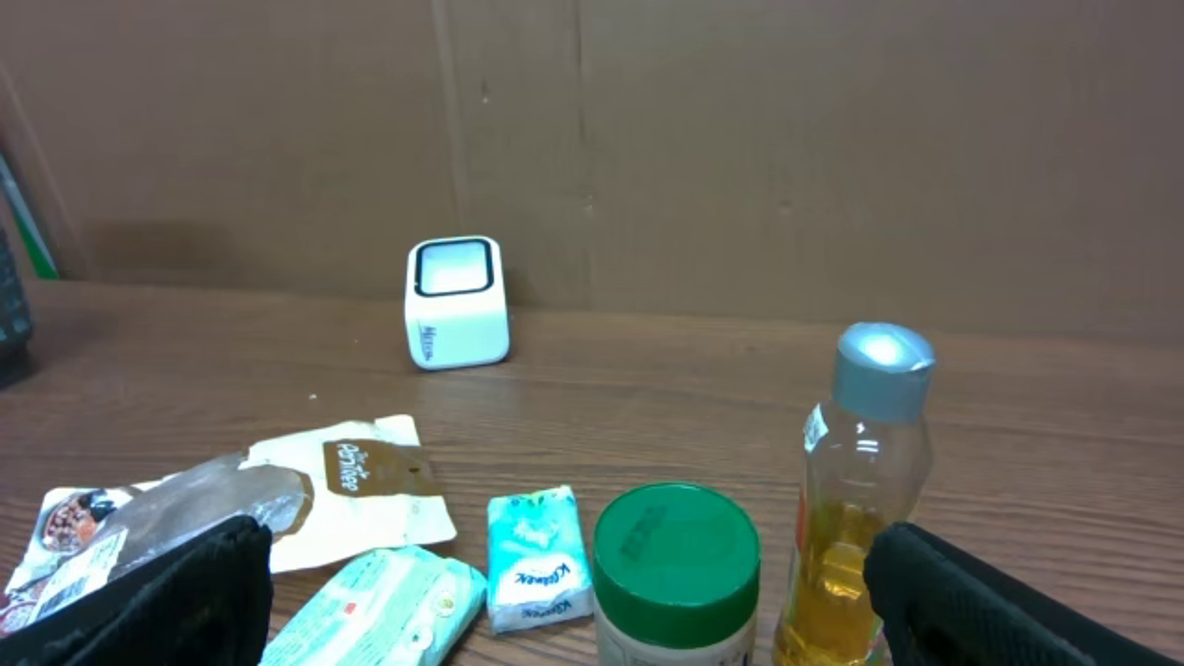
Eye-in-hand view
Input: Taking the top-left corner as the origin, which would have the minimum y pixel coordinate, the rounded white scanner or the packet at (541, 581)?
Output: The rounded white scanner
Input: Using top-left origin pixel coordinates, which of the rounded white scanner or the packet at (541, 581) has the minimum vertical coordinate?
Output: The rounded white scanner
